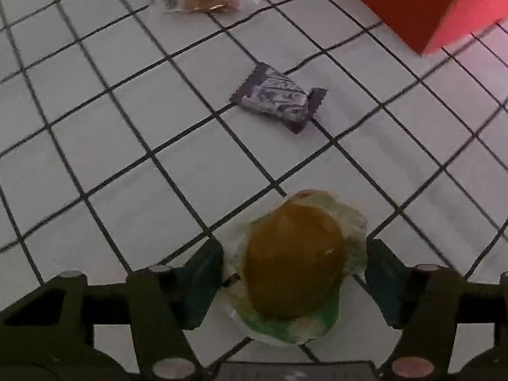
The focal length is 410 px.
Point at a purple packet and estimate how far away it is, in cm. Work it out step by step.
Pixel: (280, 97)
Edge pixels: (243, 81), (315, 113)
Size in pixels = √((315 - 243)² + (113 - 81)²) = 79 px
True size ≈ 4.2 cm
Distance from the camera = focal length · true size / size in pixels = 410 · 4.2 / 79 = 21.8 cm
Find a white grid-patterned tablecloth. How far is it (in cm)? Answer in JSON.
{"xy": [27, 116], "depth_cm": 18.4}
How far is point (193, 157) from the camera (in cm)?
19.0
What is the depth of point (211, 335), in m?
0.15
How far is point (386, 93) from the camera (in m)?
0.23
